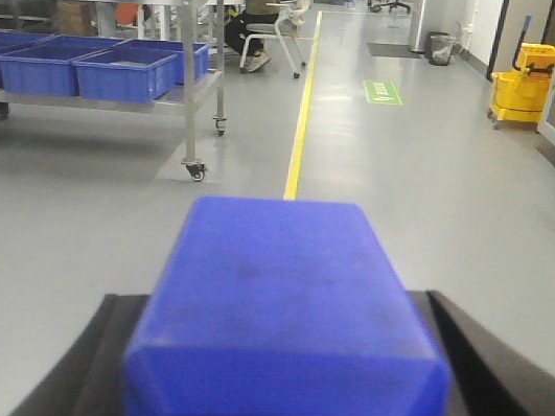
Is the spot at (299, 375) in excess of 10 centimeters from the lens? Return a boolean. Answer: False
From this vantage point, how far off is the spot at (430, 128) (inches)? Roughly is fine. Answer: Approx. 133 inches
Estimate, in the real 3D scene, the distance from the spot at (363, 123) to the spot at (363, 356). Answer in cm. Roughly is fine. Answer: Approx. 346 centimeters
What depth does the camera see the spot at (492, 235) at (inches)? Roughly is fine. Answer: Approx. 86 inches
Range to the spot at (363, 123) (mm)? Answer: Approx. 3435 millimeters
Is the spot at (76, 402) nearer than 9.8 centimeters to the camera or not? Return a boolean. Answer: True
